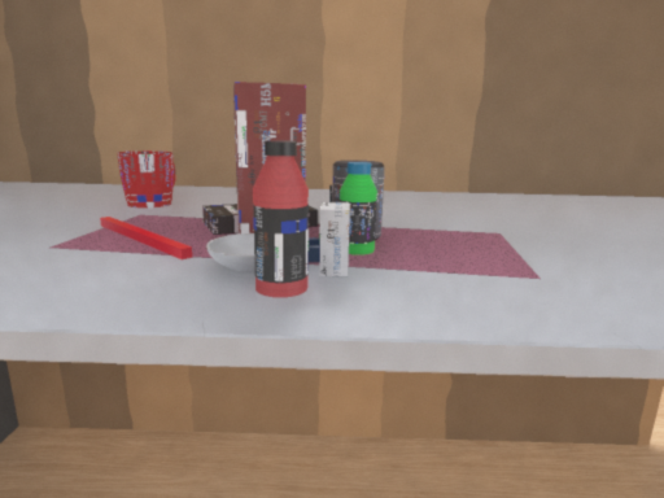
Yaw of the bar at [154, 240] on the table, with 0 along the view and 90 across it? 47 degrees
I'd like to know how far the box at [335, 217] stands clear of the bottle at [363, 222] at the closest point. 0.05 meters
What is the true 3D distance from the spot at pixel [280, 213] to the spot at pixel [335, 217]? 0.08 meters
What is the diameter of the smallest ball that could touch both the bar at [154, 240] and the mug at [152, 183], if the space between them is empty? 0.14 meters
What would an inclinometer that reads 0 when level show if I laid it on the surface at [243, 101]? 90 degrees
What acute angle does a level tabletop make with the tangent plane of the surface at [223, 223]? 90 degrees
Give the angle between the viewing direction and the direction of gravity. 74 degrees
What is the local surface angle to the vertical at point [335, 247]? 0 degrees
